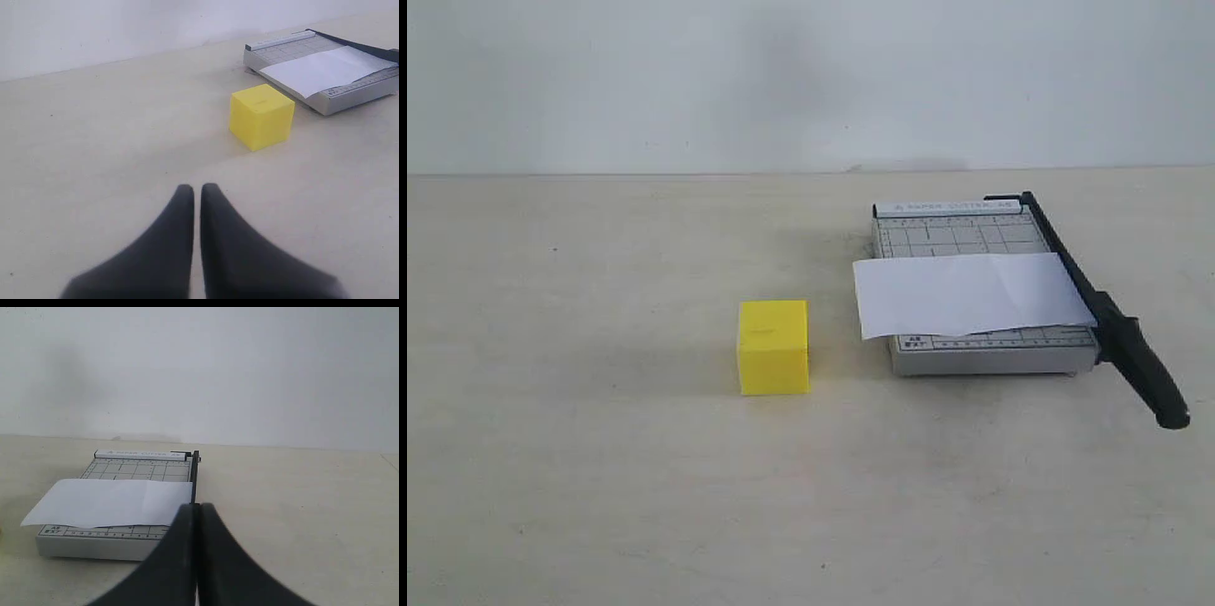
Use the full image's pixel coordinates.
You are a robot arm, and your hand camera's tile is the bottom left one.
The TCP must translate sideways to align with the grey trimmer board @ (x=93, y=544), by 121 millimetres left.
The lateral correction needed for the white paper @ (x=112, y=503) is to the left.
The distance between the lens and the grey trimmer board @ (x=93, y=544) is 373 millimetres.
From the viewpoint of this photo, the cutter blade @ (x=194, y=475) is 505 millimetres away.
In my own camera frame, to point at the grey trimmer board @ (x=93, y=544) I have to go down.
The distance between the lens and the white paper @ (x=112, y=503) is 433 millimetres.
